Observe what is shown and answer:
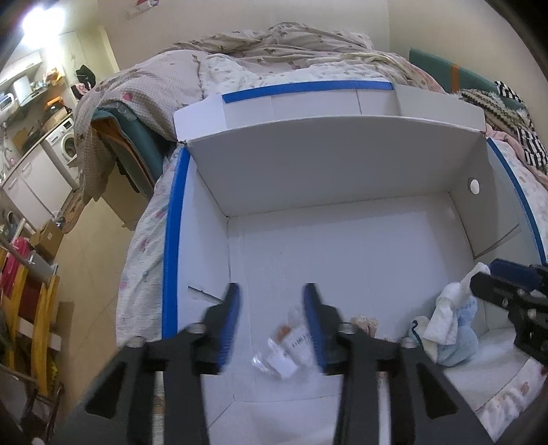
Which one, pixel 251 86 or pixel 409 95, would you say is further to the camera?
pixel 251 86

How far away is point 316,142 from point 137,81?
44.9cm

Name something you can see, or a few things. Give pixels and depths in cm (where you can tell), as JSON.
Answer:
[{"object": "white box", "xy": [325, 164], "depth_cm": 18.8}, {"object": "crinkled clear packet", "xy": [286, 349]}]

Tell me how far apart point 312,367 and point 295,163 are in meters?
0.193

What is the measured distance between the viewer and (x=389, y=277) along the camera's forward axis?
7.85 inches

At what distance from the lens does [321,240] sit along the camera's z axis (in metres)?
0.230

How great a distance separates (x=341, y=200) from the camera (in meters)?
0.241

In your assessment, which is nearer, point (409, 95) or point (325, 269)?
point (325, 269)

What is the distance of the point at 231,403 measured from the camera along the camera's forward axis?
0.156 m

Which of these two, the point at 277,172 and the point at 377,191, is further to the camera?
the point at 377,191

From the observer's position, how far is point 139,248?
28.1 centimetres

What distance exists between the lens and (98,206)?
1301 mm

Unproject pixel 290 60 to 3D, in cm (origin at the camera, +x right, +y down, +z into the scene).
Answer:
(10.5, -97.5, 89.4)

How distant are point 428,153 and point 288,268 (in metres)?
0.202

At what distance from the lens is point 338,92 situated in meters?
0.313

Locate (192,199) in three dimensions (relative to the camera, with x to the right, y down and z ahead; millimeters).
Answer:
(-62, -26, 155)

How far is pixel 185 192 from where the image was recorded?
143mm

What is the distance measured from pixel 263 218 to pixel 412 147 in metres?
0.186
